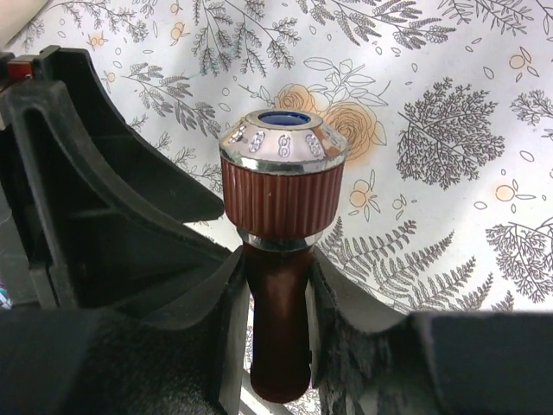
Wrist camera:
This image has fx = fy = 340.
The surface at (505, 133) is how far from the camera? around 18.6cm
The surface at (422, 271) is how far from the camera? around 20.3cm
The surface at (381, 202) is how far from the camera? around 21.1cm
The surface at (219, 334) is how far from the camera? around 7.2cm
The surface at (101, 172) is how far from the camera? around 10.5cm
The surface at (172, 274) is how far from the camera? around 14.1cm
